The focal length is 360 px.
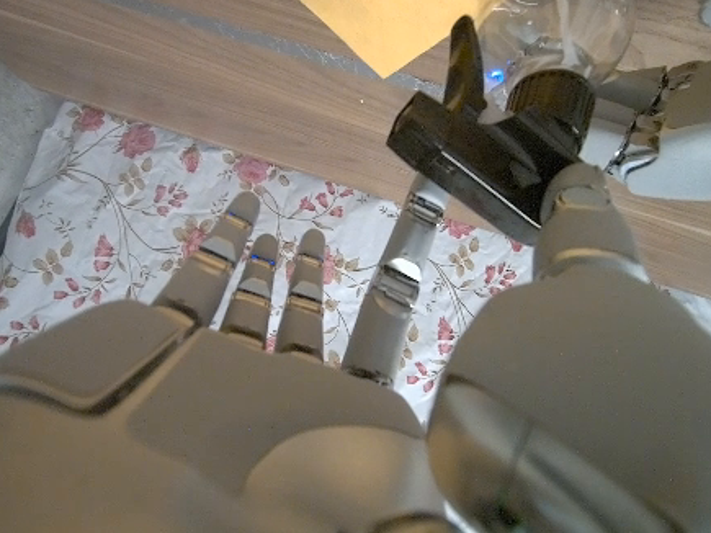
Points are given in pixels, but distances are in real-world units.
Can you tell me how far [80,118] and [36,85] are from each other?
7.4 cm

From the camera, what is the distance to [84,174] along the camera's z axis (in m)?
0.60

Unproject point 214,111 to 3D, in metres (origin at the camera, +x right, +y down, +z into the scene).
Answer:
(-0.208, -0.210, 0.526)

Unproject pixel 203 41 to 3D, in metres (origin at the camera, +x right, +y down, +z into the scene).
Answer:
(-0.173, -0.234, 0.404)

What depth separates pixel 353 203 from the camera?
0.64m

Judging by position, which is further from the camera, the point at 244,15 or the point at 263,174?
the point at 263,174

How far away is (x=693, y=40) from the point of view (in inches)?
11.03

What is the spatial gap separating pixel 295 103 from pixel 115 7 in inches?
8.40

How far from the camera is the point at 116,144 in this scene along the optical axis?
2.018ft

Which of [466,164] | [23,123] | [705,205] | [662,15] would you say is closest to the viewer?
[466,164]

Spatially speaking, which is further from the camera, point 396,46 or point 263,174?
point 263,174

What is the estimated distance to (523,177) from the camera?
160 millimetres

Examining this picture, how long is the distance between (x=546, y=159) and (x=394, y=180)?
1.371 ft

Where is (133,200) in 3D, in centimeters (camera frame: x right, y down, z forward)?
(-38.2, -10.4, 60.3)

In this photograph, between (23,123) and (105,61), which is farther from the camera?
(23,123)

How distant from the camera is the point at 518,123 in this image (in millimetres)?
161

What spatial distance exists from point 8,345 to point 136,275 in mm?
208

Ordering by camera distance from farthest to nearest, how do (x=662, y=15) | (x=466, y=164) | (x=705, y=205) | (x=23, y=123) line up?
1. (x=23, y=123)
2. (x=705, y=205)
3. (x=662, y=15)
4. (x=466, y=164)

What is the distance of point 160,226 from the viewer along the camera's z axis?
601 mm

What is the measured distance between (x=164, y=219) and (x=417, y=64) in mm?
469

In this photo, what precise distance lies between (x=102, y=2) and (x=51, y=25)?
11.8 centimetres

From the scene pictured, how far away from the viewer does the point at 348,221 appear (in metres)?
0.63

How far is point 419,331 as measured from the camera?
0.61m
